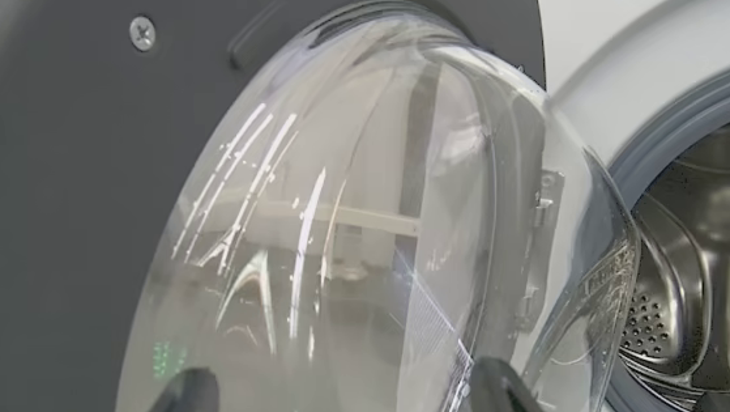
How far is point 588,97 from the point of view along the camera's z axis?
1.466 feet

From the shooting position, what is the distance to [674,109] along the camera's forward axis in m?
0.432

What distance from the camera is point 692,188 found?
0.683 meters

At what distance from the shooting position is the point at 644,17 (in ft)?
1.375
